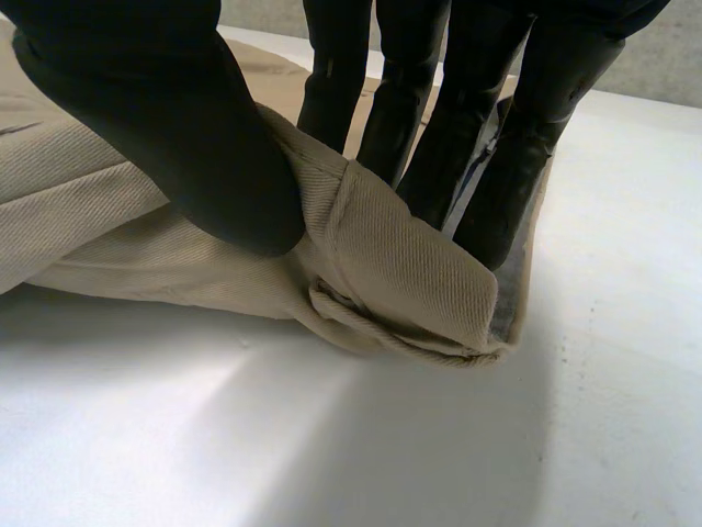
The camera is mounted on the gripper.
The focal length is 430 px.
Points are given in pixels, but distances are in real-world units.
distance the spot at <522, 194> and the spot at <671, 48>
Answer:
59.4 centimeters.
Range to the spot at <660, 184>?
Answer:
30.9 centimeters.
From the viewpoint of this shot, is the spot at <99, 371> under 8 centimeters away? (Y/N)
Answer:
N.
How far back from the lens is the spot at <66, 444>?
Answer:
12.0 centimeters.
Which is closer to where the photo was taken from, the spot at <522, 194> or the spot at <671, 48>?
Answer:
The spot at <522, 194>.
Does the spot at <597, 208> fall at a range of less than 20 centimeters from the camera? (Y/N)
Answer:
N.
